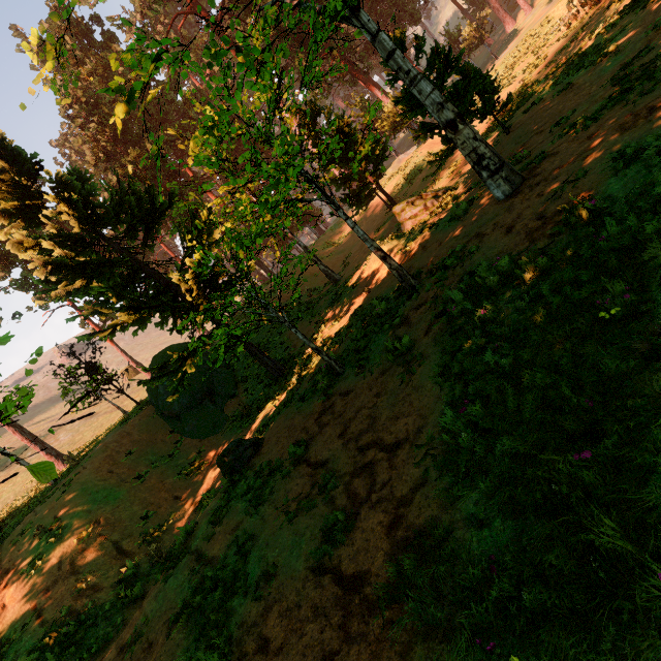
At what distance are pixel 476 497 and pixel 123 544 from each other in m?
12.8

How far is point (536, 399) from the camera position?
13.0ft

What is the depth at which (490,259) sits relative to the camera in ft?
24.2

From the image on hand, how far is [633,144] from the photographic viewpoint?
5824mm

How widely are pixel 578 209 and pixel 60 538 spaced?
17.7m

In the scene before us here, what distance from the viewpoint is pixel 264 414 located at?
44.4 ft

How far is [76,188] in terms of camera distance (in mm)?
11430

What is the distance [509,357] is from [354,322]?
24.7ft

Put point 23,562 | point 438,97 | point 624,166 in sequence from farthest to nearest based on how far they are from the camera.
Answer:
point 23,562, point 438,97, point 624,166

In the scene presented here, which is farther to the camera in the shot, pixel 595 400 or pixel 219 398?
pixel 219 398

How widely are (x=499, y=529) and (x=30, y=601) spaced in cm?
1427

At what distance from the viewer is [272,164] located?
6570mm

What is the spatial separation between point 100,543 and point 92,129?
34178 mm

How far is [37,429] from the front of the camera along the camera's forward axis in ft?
157

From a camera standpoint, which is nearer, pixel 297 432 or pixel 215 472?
pixel 297 432

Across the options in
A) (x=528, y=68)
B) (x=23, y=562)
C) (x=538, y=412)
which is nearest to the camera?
(x=538, y=412)

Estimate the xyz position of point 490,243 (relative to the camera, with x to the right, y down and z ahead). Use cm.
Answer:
(384, -210, 795)

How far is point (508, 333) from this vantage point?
5.21 metres

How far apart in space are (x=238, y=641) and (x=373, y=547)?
2517mm

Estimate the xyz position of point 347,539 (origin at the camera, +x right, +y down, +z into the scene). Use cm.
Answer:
(25, 312, 493)

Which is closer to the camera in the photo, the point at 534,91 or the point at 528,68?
the point at 534,91

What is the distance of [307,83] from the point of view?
799cm

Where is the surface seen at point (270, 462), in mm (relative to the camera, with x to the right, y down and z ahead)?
(-1558, 3396, 8523)
